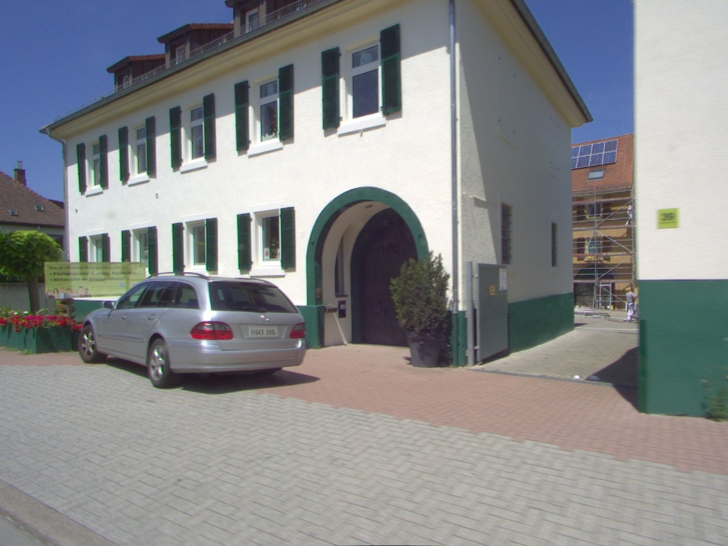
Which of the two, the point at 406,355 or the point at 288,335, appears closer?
the point at 288,335

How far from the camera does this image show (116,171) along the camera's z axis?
57.2ft

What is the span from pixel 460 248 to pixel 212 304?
5293 mm

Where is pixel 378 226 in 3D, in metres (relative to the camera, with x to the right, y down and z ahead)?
(0.42, -1.23, 12.29)

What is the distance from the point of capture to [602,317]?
2748cm

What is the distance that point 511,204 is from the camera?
38.1ft

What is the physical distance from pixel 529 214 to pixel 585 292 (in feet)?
85.1

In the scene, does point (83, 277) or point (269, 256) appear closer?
point (83, 277)

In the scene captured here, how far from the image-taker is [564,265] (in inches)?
654

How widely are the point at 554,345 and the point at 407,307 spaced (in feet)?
24.7

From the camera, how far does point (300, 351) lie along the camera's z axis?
6265 mm

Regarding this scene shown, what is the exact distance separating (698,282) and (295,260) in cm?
902

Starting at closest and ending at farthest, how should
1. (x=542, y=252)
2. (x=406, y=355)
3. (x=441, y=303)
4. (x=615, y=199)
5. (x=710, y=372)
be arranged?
(x=710, y=372) → (x=441, y=303) → (x=406, y=355) → (x=542, y=252) → (x=615, y=199)

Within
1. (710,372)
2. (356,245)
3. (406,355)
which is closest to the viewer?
(710,372)

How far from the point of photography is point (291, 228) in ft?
38.9

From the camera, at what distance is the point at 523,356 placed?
11310 millimetres

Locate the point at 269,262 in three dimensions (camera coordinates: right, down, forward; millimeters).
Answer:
(-2651, -290, 12764)

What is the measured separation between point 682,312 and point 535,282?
9039 millimetres

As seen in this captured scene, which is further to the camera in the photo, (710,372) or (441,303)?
(441,303)

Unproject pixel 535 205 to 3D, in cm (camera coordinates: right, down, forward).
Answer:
(531, -200, 1358)

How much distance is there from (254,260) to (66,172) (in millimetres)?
12096

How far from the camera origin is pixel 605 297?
3440 cm

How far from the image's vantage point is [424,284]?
8.49 metres
